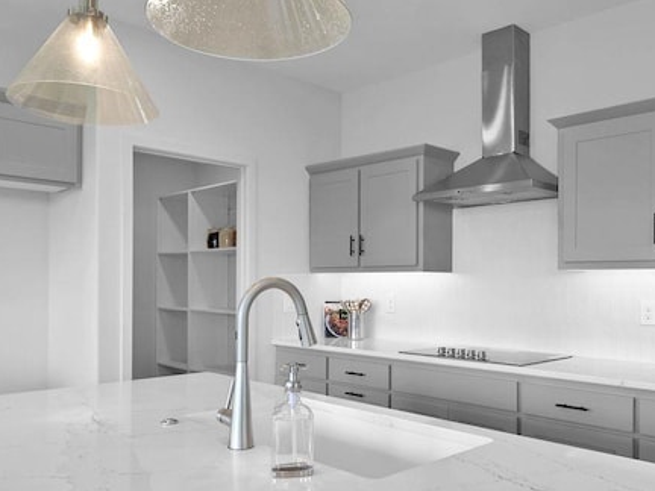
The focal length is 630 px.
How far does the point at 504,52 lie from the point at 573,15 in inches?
16.3

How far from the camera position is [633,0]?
10.3ft

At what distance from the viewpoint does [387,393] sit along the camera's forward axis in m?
3.50

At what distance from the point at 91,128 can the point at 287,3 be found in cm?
250

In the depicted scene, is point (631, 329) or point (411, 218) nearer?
point (631, 329)

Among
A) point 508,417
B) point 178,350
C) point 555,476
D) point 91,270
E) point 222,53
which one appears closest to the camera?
point 555,476

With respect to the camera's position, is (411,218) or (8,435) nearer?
(8,435)

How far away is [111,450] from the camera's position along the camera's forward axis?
4.87 ft

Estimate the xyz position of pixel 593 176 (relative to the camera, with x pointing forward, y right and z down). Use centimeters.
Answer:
(298, 130, -34)

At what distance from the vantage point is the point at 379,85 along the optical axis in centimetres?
453

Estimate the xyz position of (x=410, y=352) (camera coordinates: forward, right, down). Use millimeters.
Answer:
(3478, 465, 599)

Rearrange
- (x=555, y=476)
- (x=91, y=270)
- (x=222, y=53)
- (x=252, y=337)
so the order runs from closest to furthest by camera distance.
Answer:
(x=555, y=476)
(x=222, y=53)
(x=91, y=270)
(x=252, y=337)

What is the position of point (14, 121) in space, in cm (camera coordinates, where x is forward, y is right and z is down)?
(349, -167, -66)

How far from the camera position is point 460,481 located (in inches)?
47.2

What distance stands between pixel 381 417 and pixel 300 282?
2742mm

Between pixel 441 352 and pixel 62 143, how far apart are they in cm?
240

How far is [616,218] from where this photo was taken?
2879 mm

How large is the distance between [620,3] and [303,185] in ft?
7.64

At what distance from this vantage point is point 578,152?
3044 millimetres

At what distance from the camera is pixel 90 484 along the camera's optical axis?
4.12 feet

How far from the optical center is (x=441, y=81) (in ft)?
13.4

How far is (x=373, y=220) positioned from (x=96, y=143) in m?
1.69
